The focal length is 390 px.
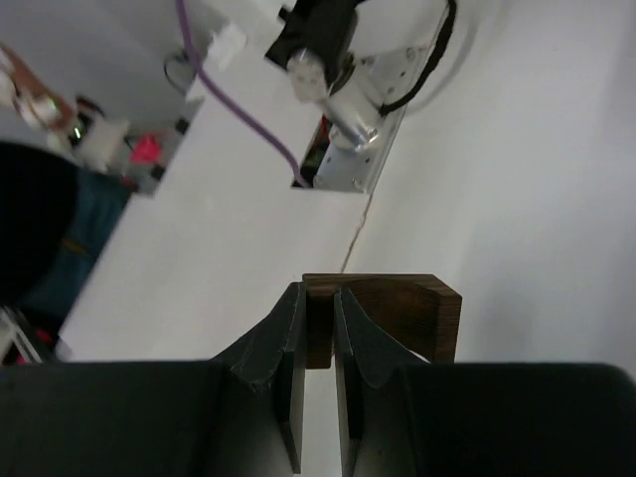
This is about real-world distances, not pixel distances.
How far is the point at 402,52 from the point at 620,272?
354mm

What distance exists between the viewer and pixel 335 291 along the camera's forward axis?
137mm

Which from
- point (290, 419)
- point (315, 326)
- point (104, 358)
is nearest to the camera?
point (290, 419)

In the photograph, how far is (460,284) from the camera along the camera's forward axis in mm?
325

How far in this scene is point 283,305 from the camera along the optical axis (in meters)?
0.123

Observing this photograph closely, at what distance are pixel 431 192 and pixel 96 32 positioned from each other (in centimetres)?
187.0

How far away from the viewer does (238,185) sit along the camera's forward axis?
0.593 meters

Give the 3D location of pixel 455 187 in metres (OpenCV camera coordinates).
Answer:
(0.122, -0.053, 0.366)

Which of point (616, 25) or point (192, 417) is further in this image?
point (616, 25)

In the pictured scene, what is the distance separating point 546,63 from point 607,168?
5.17 inches

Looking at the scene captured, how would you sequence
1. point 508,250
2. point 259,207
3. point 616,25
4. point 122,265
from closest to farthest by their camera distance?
1. point 508,250
2. point 616,25
3. point 259,207
4. point 122,265

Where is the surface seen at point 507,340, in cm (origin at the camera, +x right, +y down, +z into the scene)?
(13.4, 7.1, 28.6)

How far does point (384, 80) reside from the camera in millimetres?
477

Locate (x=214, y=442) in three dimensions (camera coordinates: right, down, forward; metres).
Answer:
(-0.011, 0.020, 0.038)

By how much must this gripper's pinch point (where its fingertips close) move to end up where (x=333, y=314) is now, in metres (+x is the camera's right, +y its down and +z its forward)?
(0.006, 0.005, -0.001)

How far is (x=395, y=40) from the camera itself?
20.06 inches

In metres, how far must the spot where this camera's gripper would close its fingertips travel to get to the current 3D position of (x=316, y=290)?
0.004

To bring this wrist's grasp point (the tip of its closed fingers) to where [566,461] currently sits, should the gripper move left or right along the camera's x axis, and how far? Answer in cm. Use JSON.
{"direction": "right", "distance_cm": 2.1}

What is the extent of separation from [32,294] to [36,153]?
296mm

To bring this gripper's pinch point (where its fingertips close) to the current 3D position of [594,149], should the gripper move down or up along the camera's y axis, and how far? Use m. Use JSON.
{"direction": "up", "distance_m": 0.095}

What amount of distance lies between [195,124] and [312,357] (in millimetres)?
745

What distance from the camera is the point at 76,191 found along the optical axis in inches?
33.05

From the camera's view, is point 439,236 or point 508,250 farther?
point 439,236

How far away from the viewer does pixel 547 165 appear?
32.2 centimetres

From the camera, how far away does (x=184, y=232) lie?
2.082 feet

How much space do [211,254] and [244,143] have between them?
0.196m
